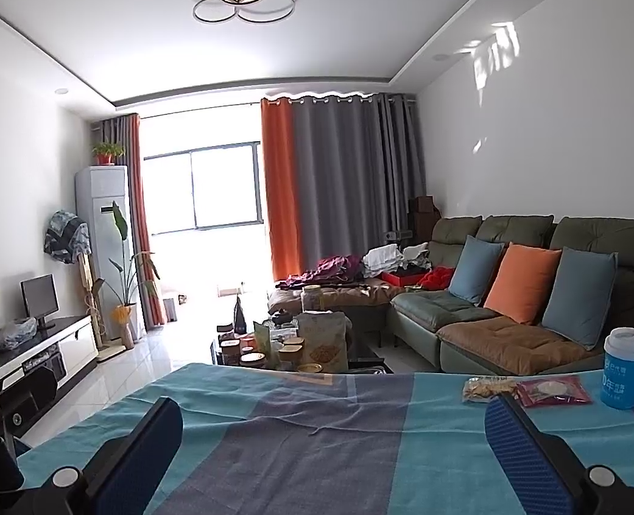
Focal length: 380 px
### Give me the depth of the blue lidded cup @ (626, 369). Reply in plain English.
I'd say 0.26m.

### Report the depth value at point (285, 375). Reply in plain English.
Roughly 0.47m from the viewpoint.

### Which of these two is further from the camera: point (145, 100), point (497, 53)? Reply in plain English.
Point (145, 100) is farther.

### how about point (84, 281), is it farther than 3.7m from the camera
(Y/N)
N

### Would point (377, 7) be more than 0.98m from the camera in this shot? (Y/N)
Y

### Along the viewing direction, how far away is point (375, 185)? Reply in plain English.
Approximately 3.78m.

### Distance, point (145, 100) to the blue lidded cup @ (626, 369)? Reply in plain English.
Straight line: 3.91m.

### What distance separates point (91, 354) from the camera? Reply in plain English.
Point (91, 354) sits about 2.48m away.

